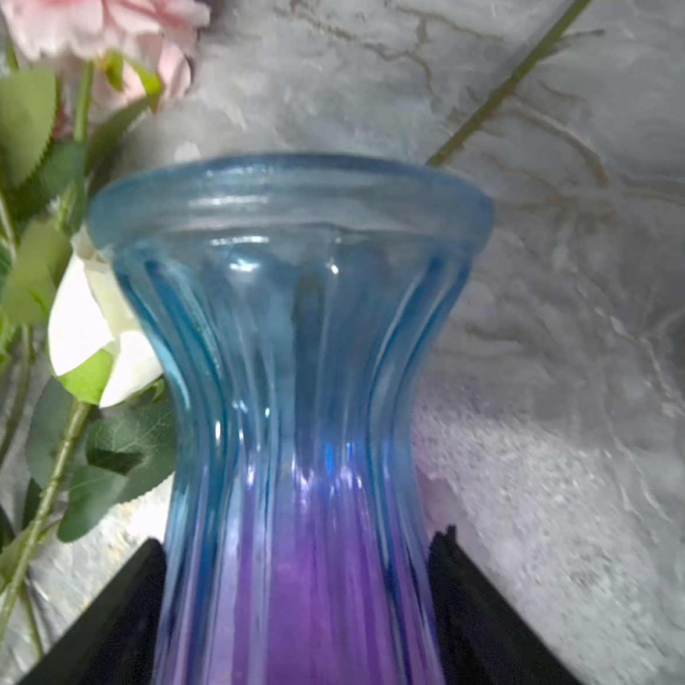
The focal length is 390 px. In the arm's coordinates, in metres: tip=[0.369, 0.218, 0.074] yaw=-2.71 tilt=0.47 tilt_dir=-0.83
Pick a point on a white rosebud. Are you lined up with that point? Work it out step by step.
White rosebud: at (85, 337)
Spot straight below the gripper: (317, 466)
Gap right in the image ≈ -0.071 m
Gap up in the image ≈ 0.050 m
Image right, in the arm's axes = (cos(yaw), sin(yaw)) = (cos(-2.71), sin(-2.71)) = (-0.908, -0.418)
Image up, in the arm's axes = (-sin(yaw), cos(yaw)) = (0.418, -0.908)
Move = gap right × image right + gap up × image up = -0.071 × (-0.908, -0.418) + 0.050 × (0.418, -0.908) = (0.085, -0.016) m
New position = tip + move = (0.369, 0.218) + (0.085, -0.016) = (0.454, 0.202) m
Distance to move = √(0.085² + (-0.016)²) = 0.086 m
Lined up (within 0.02 m)? 0.086 ≥ 0.02, so no
